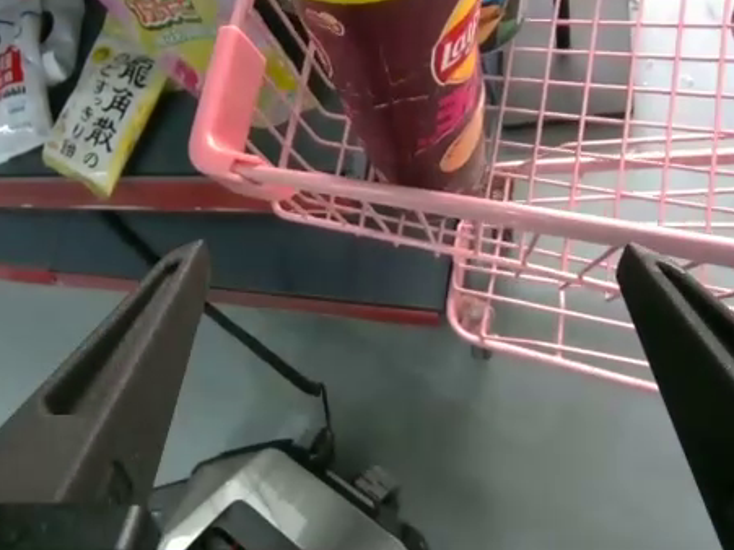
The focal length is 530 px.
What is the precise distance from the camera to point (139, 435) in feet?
0.276

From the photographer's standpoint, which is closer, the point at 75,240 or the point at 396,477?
the point at 396,477

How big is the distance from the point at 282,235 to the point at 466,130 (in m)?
0.730

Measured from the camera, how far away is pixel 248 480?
2.535 ft

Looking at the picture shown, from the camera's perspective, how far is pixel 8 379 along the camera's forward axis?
1.226m

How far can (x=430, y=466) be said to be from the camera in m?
0.881

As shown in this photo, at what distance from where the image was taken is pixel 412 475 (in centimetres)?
89.0

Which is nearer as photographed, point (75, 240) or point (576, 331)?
point (576, 331)

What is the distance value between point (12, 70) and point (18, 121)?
5.6cm

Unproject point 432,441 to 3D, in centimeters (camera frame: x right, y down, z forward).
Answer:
(10.6, 27.7, 88.6)

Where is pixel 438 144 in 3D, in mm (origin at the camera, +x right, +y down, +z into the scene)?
(30, -55, 227)

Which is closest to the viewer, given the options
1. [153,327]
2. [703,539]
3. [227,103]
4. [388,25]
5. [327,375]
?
[153,327]

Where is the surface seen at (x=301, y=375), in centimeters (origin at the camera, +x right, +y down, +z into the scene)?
(-12.1, 18.4, 98.2)

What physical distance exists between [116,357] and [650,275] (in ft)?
0.327

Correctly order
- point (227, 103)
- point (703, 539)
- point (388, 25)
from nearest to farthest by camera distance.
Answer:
point (388, 25), point (227, 103), point (703, 539)

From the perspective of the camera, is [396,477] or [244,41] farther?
[396,477]

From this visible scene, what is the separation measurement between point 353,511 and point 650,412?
1.498 feet

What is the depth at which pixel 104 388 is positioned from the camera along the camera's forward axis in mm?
79

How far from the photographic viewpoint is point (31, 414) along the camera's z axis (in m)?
0.073

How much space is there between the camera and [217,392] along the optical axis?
1.042 m

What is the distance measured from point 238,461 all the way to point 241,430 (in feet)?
0.757

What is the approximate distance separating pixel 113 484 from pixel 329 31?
0.437 ft

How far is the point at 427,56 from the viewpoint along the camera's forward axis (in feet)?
0.553
